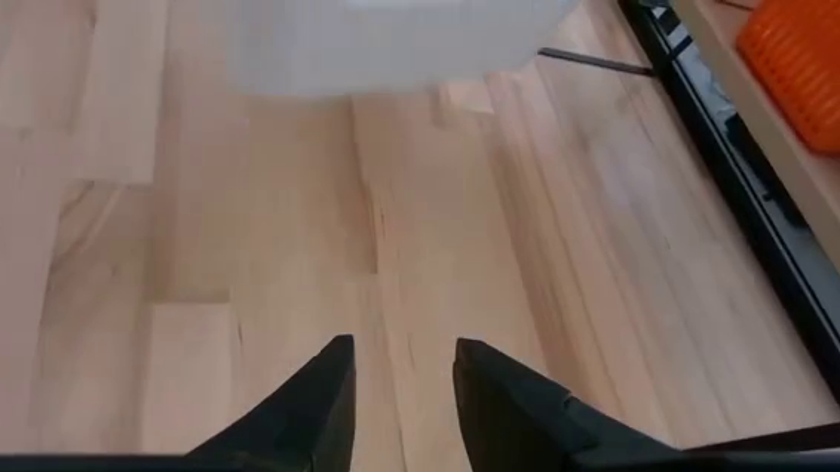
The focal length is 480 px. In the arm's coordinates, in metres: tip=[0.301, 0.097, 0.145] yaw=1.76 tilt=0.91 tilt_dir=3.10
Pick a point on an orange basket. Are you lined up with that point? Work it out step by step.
Orange basket: at (791, 34)
Spot straight below the gripper: (297, 458)
Offset right in the picture ≈ 0.224 m
Offset up in the picture ≈ 0.200 m
Picture right, in the arm's axes = (cos(yaw), sin(yaw)) = (cos(1.76), sin(1.76)) = (-0.188, 0.982)
Picture up, in the arm's axes = (-sin(yaw), cos(yaw)) = (-0.982, -0.188)
Move = offset right × picture right + offset up × picture up = 0.224 × (-0.188, 0.982) + 0.200 × (-0.982, -0.188) = (-0.239, 0.182) m
Goal = tip + move = (0.301, 0.097) + (-0.239, 0.182) = (0.062, 0.279) m
Length of the move = √((-0.239)² + 0.182²) = 0.300 m
Lined up (within 0.02 m)? 0.300 ≥ 0.02, so no
